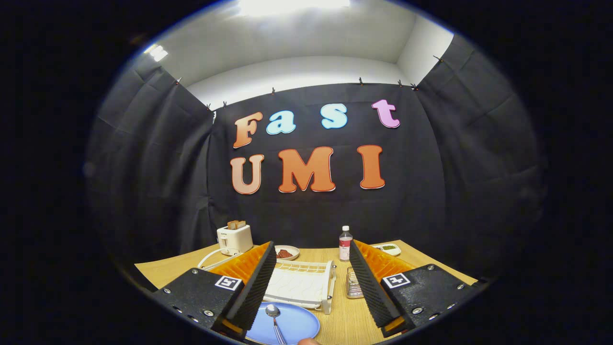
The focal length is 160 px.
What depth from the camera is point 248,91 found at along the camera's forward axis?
3.790ft

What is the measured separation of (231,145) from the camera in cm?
105.9

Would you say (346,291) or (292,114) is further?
(292,114)

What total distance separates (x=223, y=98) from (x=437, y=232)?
2.19 meters

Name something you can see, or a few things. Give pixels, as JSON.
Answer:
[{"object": "round blue plate", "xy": [297, 323]}, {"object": "white wire dish rack", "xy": [301, 285]}, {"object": "shiny metal spoon", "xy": [274, 313]}]

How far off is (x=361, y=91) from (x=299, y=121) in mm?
574

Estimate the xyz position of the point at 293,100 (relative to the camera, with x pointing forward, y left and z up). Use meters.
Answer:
(1.049, 0.132, 0.678)

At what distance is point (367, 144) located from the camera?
0.91m

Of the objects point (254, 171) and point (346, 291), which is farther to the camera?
point (254, 171)

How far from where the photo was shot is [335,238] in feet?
2.76

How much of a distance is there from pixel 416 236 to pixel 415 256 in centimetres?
36.1

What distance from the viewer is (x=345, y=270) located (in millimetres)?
492

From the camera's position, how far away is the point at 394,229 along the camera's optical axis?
802 mm

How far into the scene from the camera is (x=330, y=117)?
3.214 ft

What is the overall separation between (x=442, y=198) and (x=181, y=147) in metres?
1.84

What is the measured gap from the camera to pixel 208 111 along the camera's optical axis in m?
1.06

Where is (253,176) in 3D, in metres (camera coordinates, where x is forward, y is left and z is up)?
(0.985, 0.379, 0.017)

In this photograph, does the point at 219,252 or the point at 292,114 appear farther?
the point at 292,114
